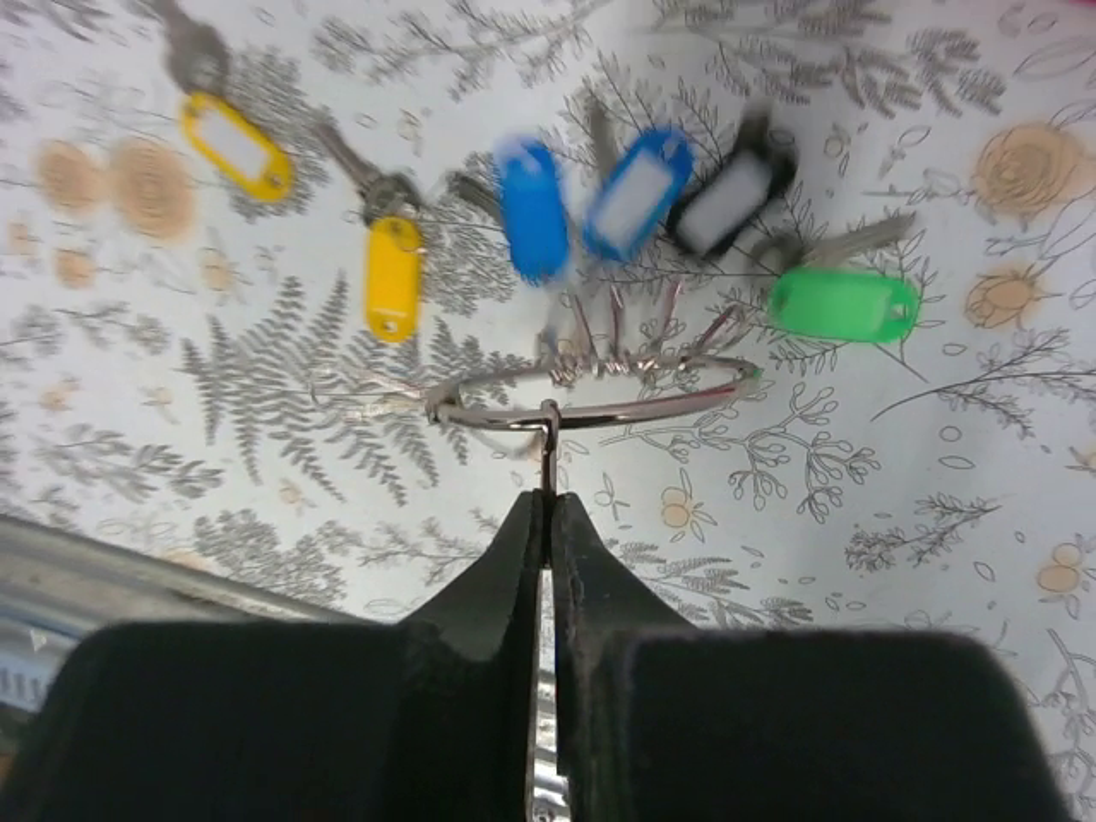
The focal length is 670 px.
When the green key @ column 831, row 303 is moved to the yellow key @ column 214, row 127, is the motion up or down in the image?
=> up
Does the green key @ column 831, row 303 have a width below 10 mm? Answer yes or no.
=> no
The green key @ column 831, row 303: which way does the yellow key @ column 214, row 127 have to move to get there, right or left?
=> right
